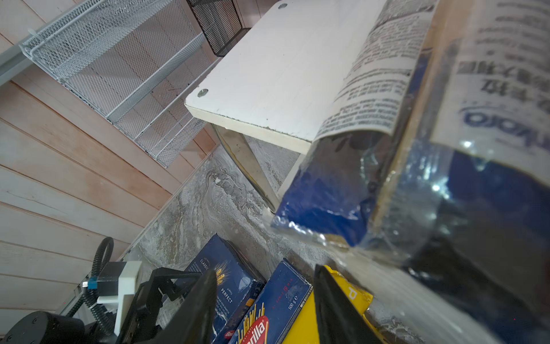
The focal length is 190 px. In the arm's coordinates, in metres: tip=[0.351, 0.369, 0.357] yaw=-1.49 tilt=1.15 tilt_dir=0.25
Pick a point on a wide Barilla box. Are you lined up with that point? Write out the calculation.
Wide Barilla box: pixel (272, 314)
Going straight down, the gripper lands at: (259, 278)
Error right in the picture ≈ -0.087 m, ignoring height (the point only appears right of the landing spot because of the viewpoint)
Error up in the picture ≈ -0.004 m
Picture right, in the arm's axes = (cos(yaw), sin(yaw)) = (cos(-1.49), sin(-1.49)) = (0.081, -0.997)
Picture up, in the arm's axes = (-sin(yaw), cos(yaw)) = (0.997, 0.081)
Move = error right × picture right + error up × picture up = -0.087 × (0.081, -0.997) + (-0.004) × (0.997, 0.081) = (-0.011, 0.086) m
New position = tip + move = (0.351, 0.369) + (-0.011, 0.086) = (0.340, 0.455) m
Distance to move = √((-0.011)² + 0.086²) = 0.087 m
Lined up (within 0.02 m)? 0.087 ≥ 0.02, so no
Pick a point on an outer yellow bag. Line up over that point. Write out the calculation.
Outer yellow bag: pixel (302, 326)
Going straight down, the gripper lands at: (259, 278)
Error right in the picture ≈ -0.038 m, ignoring height (the point only appears right of the landing spot because of the viewpoint)
Error up in the picture ≈ -0.020 m
Picture right, in the arm's axes = (cos(yaw), sin(yaw)) = (cos(-1.49), sin(-1.49)) = (0.081, -0.997)
Picture up, in the arm's axes = (-sin(yaw), cos(yaw)) = (0.997, 0.081)
Move = error right × picture right + error up × picture up = -0.038 × (0.081, -0.997) + (-0.020) × (0.997, 0.081) = (-0.023, 0.036) m
New position = tip + move = (0.351, 0.369) + (-0.023, 0.036) = (0.328, 0.405) m
Distance to move = √((-0.023)² + 0.036²) = 0.043 m
Lined up before moving (within 0.02 m)? 0.043 ≥ 0.02, so no
